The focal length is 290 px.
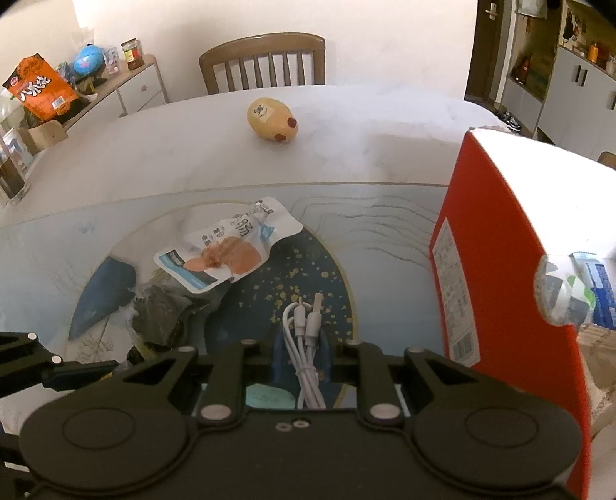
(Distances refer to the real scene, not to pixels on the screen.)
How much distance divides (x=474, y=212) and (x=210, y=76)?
98.2cm

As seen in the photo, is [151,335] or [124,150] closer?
[151,335]

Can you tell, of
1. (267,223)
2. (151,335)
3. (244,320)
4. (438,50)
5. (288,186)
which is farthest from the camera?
(438,50)

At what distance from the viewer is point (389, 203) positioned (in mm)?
244

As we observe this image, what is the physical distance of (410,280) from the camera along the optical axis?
0.196 meters

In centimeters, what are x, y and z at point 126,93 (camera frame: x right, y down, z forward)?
(-58.8, -57.1, 68.6)

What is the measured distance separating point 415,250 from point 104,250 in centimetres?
28.6

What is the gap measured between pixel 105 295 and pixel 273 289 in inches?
5.88

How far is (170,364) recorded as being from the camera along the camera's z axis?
0.254 feet

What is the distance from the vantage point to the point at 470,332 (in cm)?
13.0

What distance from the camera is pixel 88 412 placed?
4.5 centimetres

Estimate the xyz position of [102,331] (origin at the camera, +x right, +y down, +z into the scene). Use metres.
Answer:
(-0.161, 0.052, 0.183)

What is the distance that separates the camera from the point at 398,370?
84 millimetres

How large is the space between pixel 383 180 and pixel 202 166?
0.198m

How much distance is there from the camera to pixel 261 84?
0.876 metres

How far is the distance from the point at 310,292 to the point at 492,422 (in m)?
0.153

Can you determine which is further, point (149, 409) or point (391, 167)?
point (391, 167)

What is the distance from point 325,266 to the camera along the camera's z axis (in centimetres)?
20.7

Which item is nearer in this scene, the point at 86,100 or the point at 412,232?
the point at 412,232

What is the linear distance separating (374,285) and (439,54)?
1165 millimetres

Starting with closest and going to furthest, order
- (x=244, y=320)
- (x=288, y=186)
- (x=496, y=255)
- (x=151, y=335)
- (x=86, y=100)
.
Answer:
(x=496, y=255) → (x=151, y=335) → (x=244, y=320) → (x=288, y=186) → (x=86, y=100)

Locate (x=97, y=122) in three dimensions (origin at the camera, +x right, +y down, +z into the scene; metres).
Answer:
(-0.591, -0.412, 0.583)

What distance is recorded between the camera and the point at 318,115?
0.354 metres
